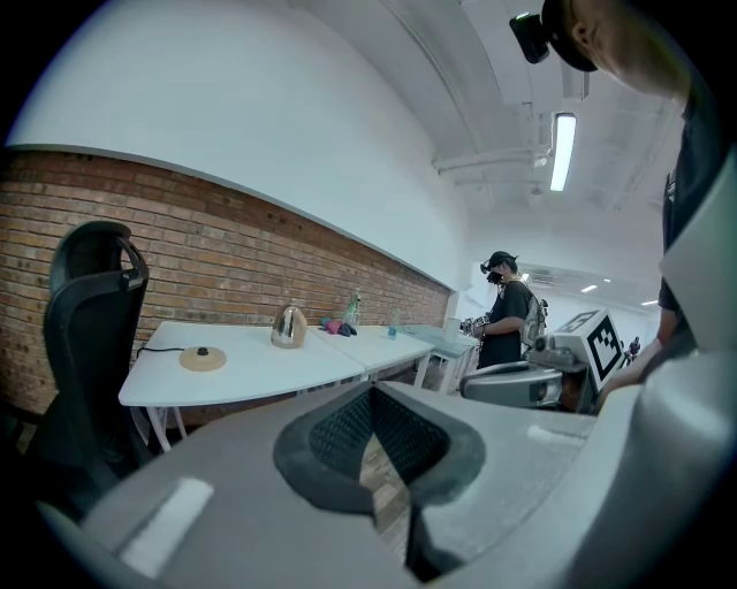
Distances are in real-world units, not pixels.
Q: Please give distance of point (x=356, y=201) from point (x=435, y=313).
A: ~7.8 ft
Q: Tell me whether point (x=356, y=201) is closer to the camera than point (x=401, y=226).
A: yes
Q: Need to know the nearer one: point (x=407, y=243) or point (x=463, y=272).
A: point (x=407, y=243)
